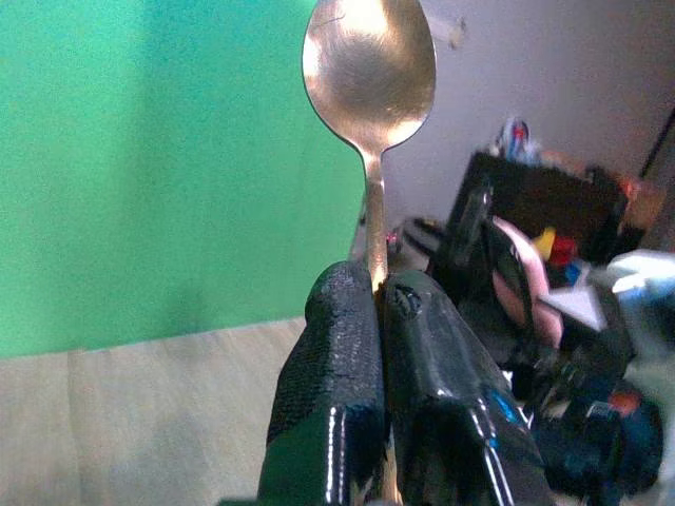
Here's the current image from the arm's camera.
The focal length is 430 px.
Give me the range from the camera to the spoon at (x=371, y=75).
12.2 cm
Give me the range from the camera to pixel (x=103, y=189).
29.0 cm
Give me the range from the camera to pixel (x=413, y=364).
6.5 cm
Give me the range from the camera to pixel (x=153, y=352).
36.2 cm
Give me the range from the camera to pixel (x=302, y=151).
37.4 cm
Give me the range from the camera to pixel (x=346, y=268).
9.3 cm
